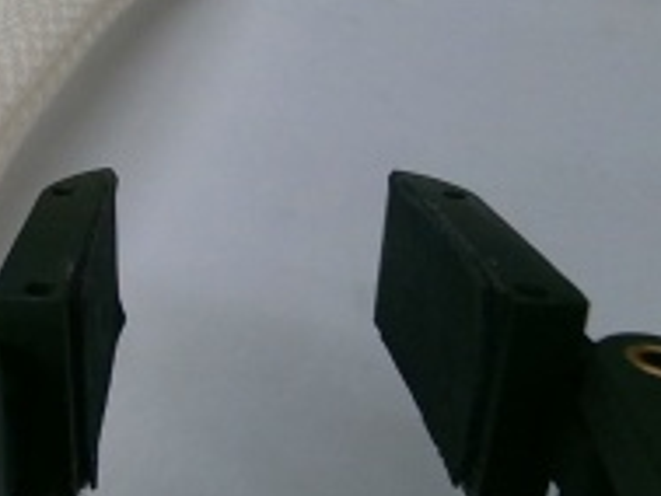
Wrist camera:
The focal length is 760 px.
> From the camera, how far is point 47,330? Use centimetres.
7.1 centimetres
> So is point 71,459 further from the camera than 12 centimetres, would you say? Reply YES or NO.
NO
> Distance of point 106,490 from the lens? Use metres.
0.151 metres
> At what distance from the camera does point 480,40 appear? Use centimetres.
22.9 centimetres
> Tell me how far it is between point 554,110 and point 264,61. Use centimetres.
8.1 centimetres
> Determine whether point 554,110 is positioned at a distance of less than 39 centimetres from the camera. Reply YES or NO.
YES
